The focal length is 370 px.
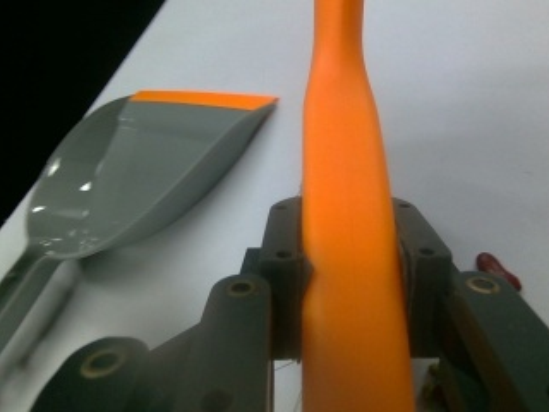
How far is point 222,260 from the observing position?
201mm

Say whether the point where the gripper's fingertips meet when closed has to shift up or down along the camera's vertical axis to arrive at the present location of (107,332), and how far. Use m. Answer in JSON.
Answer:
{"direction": "down", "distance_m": 0.066}

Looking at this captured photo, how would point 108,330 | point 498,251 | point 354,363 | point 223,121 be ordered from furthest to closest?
point 223,121 → point 108,330 → point 498,251 → point 354,363

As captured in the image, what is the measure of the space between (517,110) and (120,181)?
0.265 meters

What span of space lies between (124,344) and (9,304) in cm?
20.9

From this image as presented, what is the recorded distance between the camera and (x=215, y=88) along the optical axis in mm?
290

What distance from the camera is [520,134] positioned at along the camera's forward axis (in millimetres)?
141

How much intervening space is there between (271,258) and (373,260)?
22 mm

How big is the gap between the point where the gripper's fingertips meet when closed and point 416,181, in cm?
6.6

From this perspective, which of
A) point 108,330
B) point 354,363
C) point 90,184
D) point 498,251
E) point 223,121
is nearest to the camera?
point 354,363

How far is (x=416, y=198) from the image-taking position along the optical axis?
0.505 feet

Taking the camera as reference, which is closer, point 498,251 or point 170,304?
point 498,251

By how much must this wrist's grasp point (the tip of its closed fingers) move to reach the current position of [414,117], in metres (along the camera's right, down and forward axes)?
(0.049, -0.051, 0.062)

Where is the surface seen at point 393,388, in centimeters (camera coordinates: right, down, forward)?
(2.2, 3.4, 6.7)

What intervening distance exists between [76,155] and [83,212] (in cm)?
5.9

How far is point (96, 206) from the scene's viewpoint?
0.295 m

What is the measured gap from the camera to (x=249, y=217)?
0.204 metres

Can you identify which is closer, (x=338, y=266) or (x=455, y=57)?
(x=338, y=266)

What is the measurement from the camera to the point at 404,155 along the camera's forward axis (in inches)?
6.57

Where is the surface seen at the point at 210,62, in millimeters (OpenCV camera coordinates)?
(-53, -119, 314)

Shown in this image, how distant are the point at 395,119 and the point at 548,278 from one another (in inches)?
3.86

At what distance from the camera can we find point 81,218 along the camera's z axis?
287 mm

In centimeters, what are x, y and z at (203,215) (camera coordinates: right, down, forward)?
(-4.2, 0.6, 22.7)

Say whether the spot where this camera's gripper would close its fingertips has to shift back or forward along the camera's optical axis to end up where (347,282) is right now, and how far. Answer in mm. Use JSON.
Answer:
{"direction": "back", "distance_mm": 34}

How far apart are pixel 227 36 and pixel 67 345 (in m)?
0.259

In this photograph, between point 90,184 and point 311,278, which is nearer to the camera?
point 311,278

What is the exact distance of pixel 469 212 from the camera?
13.8cm
